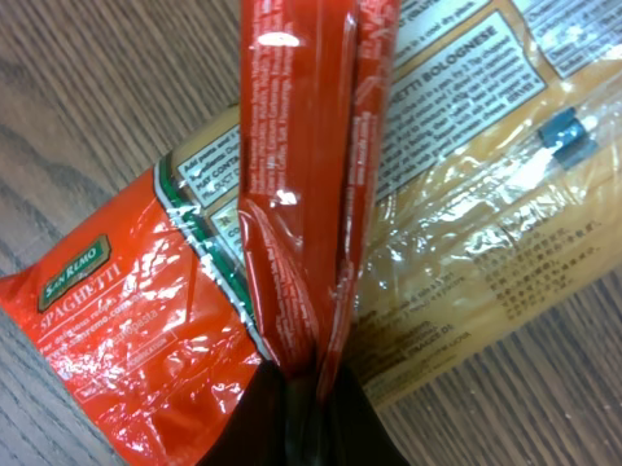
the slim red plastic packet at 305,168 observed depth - 8 centimeters.
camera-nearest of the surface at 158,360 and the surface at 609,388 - The surface at 158,360.
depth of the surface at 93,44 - 12 centimeters.
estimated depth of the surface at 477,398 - 12 centimeters.
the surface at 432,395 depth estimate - 12 centimeters.
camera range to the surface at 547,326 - 12 centimeters.
